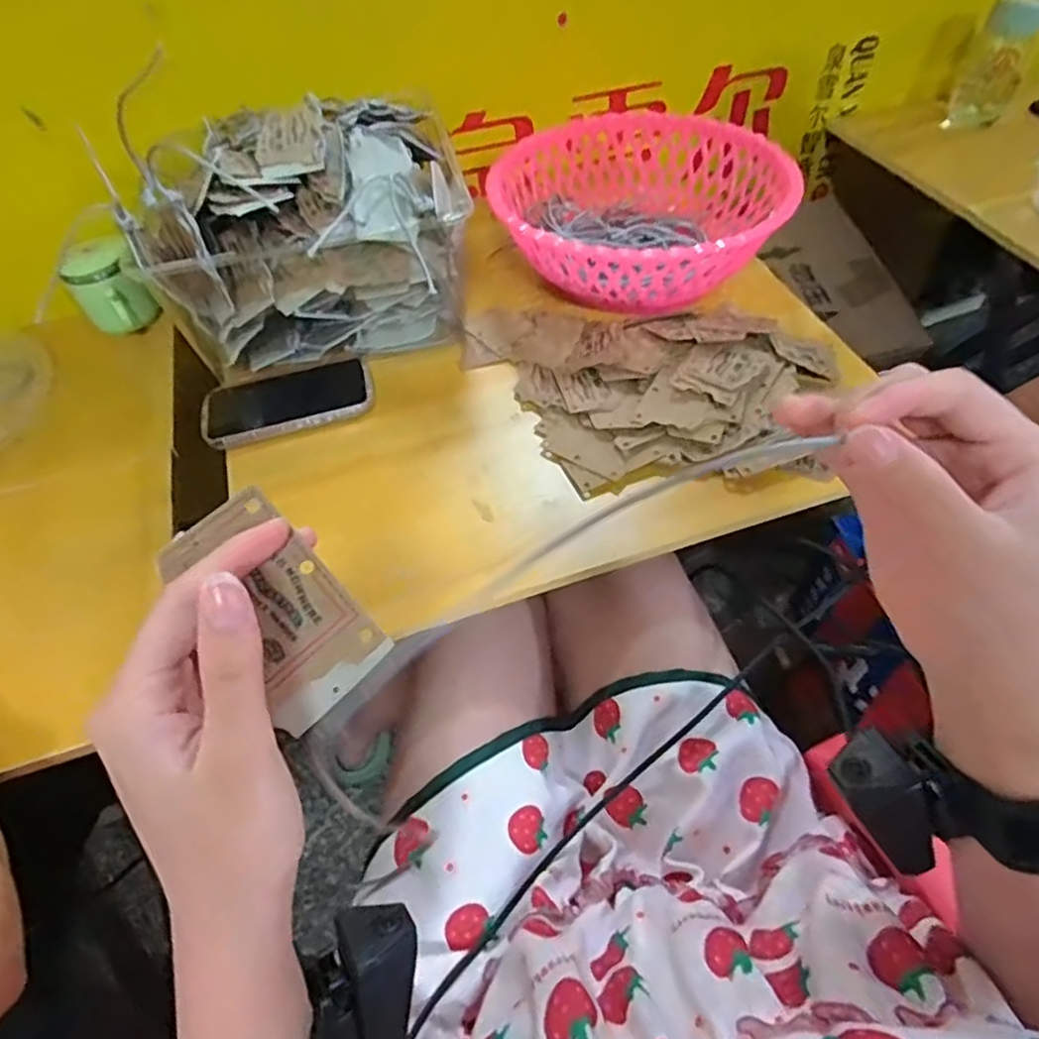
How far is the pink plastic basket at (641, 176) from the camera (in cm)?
71.2
